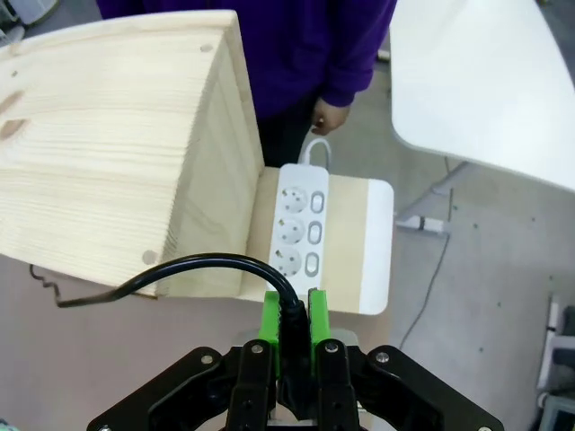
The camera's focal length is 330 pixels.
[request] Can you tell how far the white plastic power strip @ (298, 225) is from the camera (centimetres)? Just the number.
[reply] 42.4
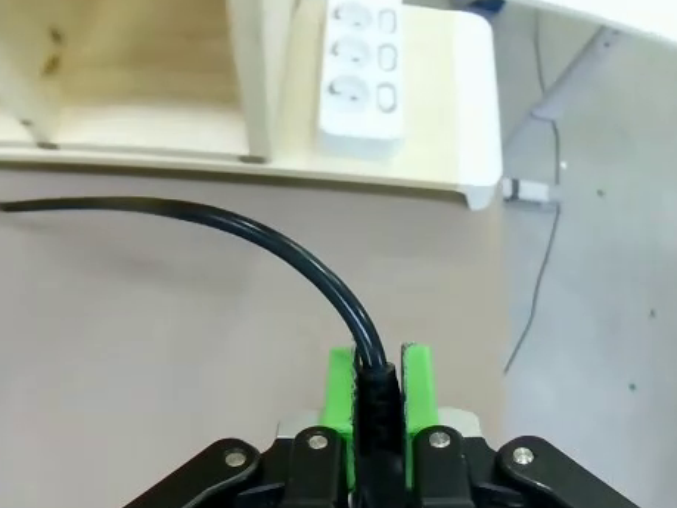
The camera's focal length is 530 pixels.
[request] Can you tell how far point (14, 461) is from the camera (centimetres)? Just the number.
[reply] 41.0
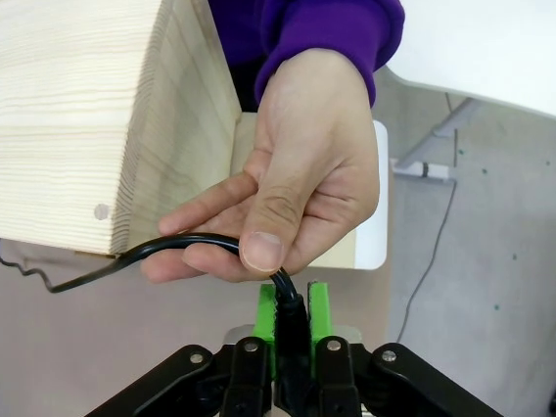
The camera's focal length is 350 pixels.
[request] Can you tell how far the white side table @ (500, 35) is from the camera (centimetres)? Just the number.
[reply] 55.5
